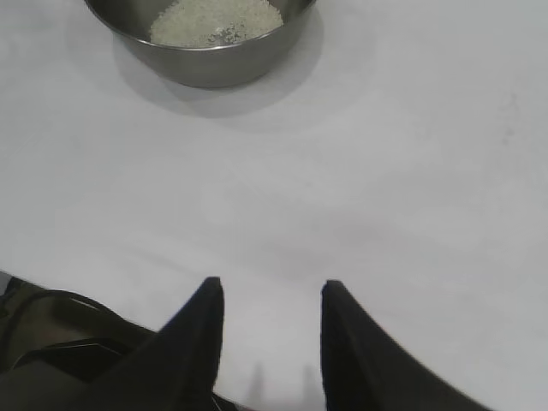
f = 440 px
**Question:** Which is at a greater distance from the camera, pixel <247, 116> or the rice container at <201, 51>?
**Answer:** Pixel <247, 116>

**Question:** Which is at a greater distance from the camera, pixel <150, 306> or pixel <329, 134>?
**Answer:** Pixel <329, 134>

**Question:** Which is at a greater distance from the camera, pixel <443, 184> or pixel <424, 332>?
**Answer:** Pixel <443, 184>

